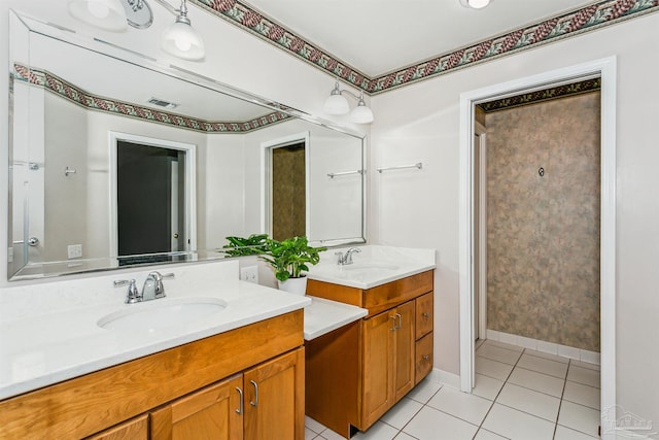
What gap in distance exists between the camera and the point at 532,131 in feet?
9.49

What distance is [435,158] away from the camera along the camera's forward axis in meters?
2.37

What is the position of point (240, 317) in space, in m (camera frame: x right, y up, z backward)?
(-0.30, -0.33, -1.09)

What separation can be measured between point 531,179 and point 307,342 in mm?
2449

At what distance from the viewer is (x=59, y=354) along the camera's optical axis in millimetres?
802

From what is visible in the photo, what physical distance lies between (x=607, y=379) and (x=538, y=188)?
65.4 inches

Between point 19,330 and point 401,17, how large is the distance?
2.23 metres

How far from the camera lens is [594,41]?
5.85ft

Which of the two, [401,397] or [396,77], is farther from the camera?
[396,77]

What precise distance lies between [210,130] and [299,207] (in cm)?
76

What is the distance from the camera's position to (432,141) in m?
2.38

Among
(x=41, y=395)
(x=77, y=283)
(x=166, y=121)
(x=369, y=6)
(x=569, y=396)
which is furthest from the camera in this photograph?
(x=569, y=396)

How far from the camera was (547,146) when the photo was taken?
2.82 meters

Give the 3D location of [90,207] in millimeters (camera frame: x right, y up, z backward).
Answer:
(-949, 49, -1269)

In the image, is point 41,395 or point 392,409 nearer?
point 41,395

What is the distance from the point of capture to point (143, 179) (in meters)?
1.42

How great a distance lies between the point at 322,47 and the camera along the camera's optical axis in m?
2.21

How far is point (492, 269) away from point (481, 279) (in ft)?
0.55

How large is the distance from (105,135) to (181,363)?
0.98 meters

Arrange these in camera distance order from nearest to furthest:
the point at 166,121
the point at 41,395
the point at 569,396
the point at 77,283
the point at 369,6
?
the point at 41,395
the point at 77,283
the point at 166,121
the point at 369,6
the point at 569,396

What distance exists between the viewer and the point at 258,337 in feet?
3.83

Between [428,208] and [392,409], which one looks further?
[428,208]

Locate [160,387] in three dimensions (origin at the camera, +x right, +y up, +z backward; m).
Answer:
(-0.49, -0.48, -0.92)
